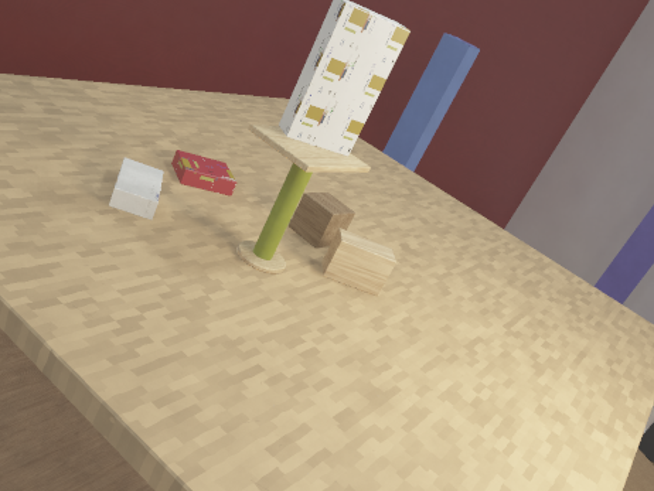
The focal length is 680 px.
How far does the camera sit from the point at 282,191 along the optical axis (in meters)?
0.870

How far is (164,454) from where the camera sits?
540 millimetres

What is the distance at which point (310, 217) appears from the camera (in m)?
1.030

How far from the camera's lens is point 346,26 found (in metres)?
0.789

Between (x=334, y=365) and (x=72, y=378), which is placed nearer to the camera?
(x=72, y=378)

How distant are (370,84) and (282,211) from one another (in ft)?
0.627

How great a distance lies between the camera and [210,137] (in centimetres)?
125.4

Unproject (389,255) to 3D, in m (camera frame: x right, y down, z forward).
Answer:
(0.089, 0.014, 0.966)

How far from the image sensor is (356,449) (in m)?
0.657

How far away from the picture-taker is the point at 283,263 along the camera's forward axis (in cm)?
91.8

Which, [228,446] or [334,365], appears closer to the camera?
[228,446]

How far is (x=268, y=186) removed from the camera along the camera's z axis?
1.171 meters

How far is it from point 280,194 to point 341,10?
0.233m

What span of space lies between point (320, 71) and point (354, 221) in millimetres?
436

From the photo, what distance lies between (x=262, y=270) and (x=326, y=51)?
0.935ft

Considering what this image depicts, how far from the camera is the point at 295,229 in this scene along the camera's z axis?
41.29 inches

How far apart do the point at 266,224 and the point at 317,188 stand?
1.298ft

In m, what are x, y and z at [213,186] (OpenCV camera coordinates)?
(-0.174, -0.091, 1.038)

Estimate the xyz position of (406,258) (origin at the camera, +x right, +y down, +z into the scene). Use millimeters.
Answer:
(136, 22, 1165)

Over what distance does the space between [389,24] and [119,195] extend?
0.390 m
